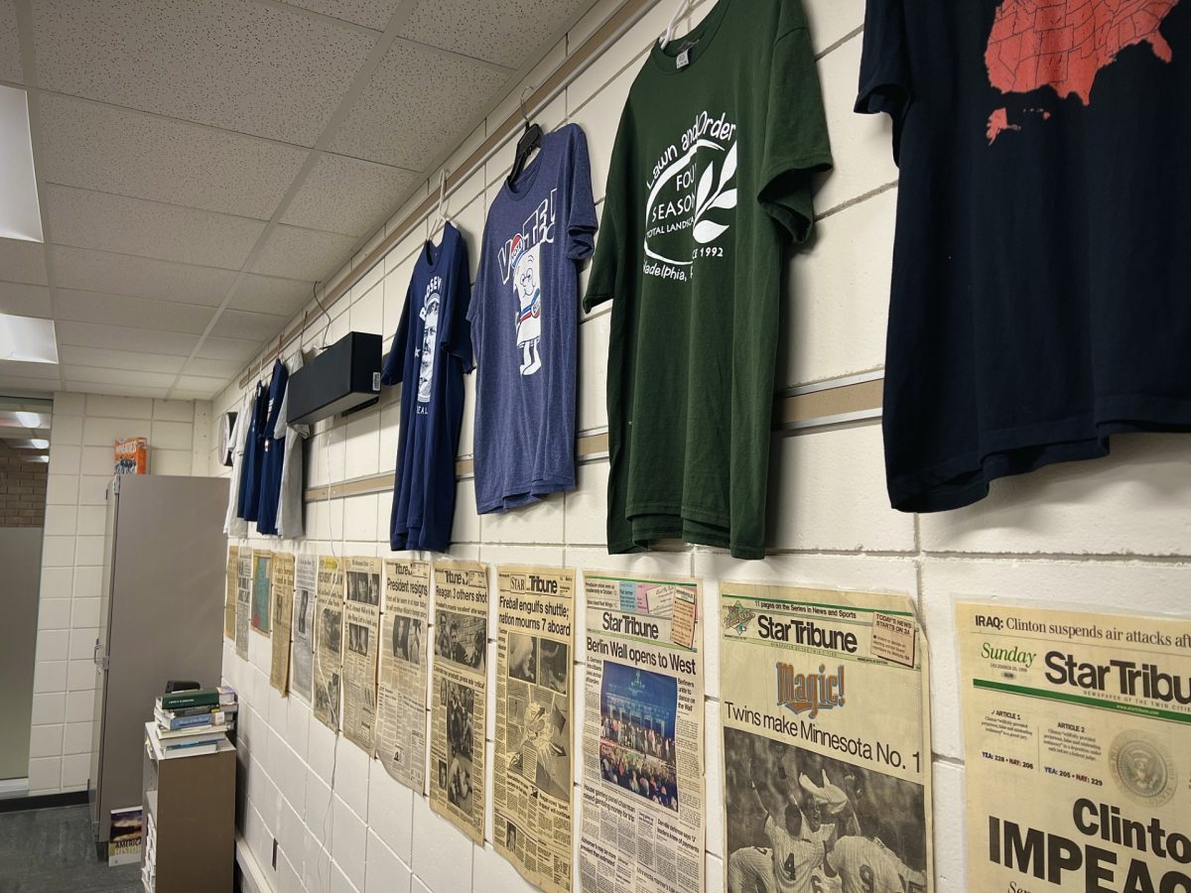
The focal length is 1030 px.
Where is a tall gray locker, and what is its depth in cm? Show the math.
Location: (151, 618)
Endpoints: (101, 850), (184, 478)
Size in pixels = sqrt((184 - 101)^2 + (850 - 478)^2) = 381 px
Real size: about 167.2 cm
Depth = focal length * real size / size in pixels = 1030 * 167.2 / 381 = 452.0 cm
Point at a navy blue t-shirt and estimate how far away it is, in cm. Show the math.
Location: (431, 394)
Endpoints: (419, 547), (448, 222)
Size in pixels = sqrt((448 - 419)^2 + (547 - 222)^2) = 326 px
Real size: about 73.3 cm
Depth = focal length * real size / size in pixels = 1030 * 73.3 / 326 = 231.6 cm
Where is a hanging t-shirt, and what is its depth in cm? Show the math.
Location: (531, 327)
Endpoints: (513, 506), (549, 135)
Size in pixels = sqrt((549 - 513)^2 + (506 - 135)^2) = 373 px
Real size: about 71.2 cm
Depth = focal length * real size / size in pixels = 1030 * 71.2 / 373 = 196.6 cm
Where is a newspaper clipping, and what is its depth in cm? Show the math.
Location: (459, 696)
Endpoints: (459, 827), (461, 562)
Size in pixels = sqrt((461 - 459)^2 + (827 - 562)^2) = 265 px
Real size: about 56.9 cm
Depth = focal length * real size / size in pixels = 1030 * 56.9 / 265 = 221.2 cm
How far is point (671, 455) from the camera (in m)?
1.561
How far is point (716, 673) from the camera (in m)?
1.556
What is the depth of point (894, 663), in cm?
132.4
